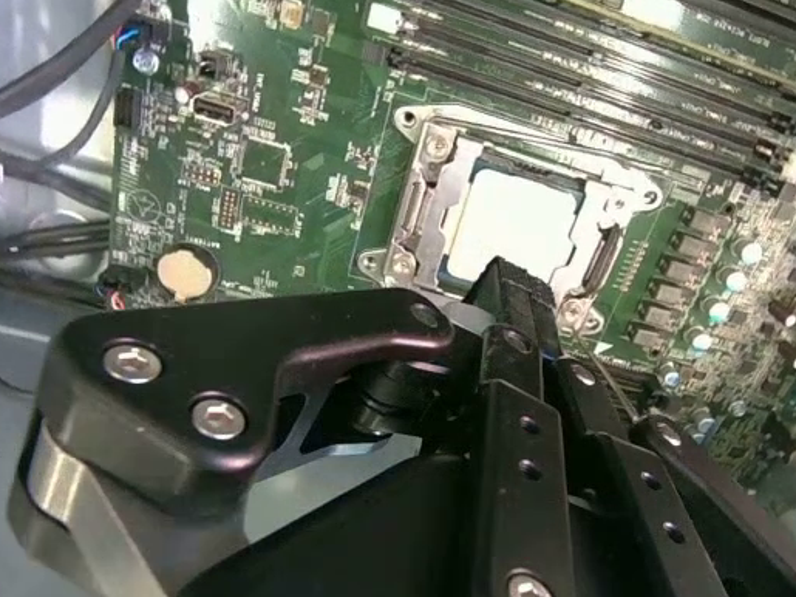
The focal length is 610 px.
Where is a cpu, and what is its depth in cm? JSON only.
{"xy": [510, 226], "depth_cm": 22.8}
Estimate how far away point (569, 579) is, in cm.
6.9
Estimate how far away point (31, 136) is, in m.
0.226
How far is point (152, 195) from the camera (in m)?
0.225
